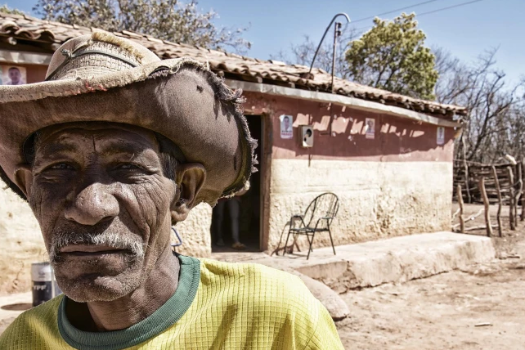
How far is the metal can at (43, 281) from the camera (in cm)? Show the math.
Edges: (41, 262), (43, 303)
Actual span: about 37.1 cm
Apparent span = sqrt((43 - 41)^2 + (303 - 262)^2) = 41 px
Focal length: about 500 px
Distance = focal length * actual span / apparent span = 500 * 37.1 / 41 = 452.4 cm
